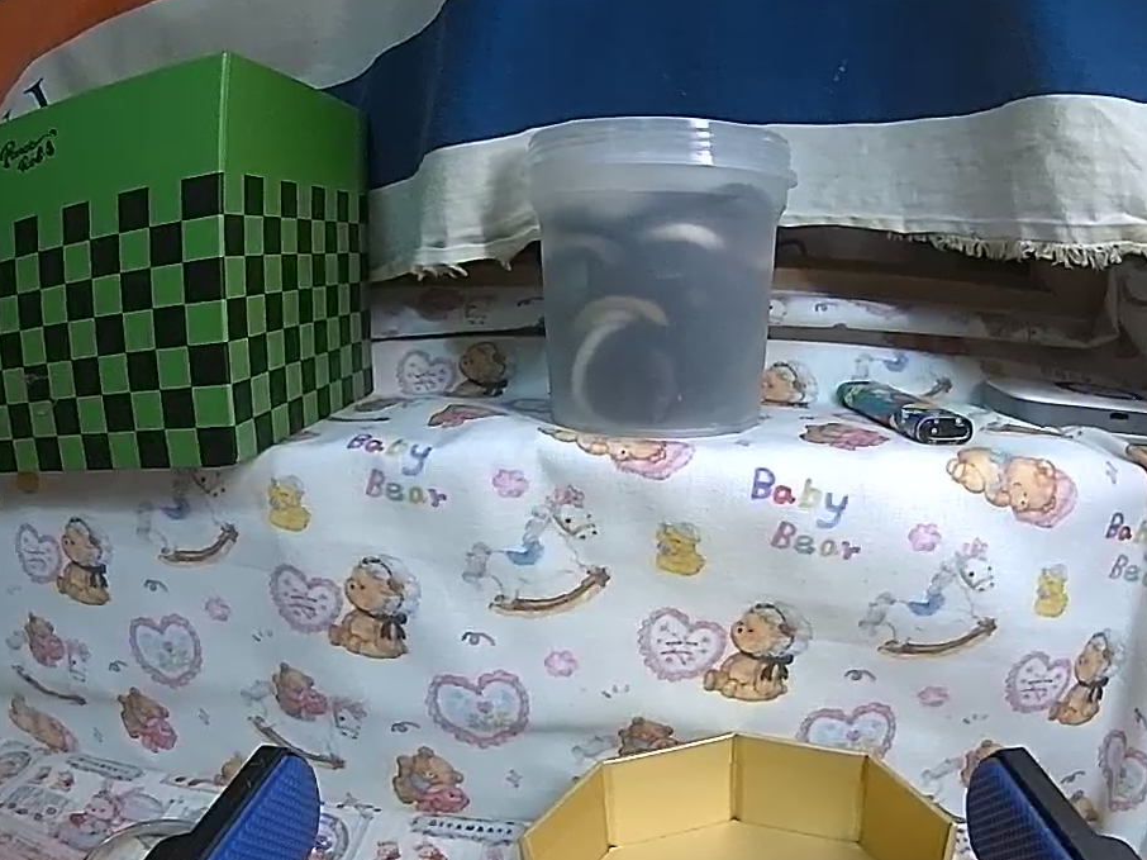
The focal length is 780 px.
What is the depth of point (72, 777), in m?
0.258
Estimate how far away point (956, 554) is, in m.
0.237
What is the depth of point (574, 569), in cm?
25.2
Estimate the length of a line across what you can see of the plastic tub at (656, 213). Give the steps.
True size ≈ 7.7 cm
Opposite edges: (543, 277), (771, 277)
Size in pixels = 771 - 543 = 228 px
